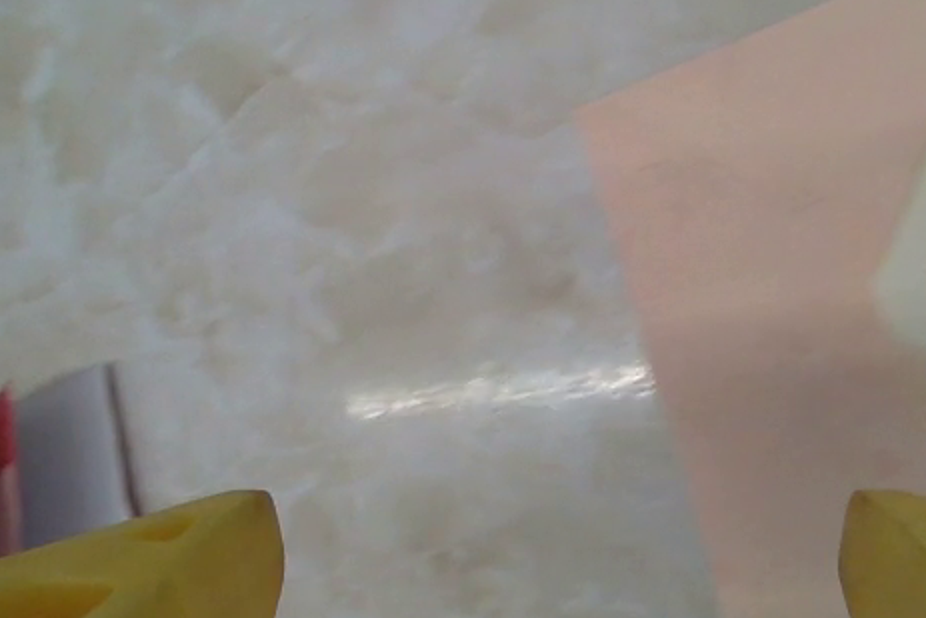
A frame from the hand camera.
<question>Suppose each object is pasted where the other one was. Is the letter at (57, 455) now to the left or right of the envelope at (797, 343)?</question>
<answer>Right.</answer>
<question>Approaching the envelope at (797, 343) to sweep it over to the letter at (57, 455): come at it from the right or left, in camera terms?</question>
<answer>Right.</answer>
